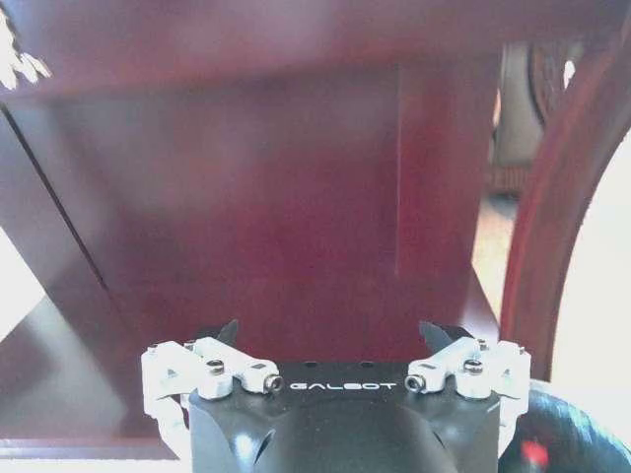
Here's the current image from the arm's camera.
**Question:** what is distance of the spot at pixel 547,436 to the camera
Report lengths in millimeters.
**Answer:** 524 millimeters

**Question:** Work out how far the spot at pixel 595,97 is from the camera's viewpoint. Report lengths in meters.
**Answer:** 0.357 meters

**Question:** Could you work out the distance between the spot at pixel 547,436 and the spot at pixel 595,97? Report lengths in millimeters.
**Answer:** 440 millimeters

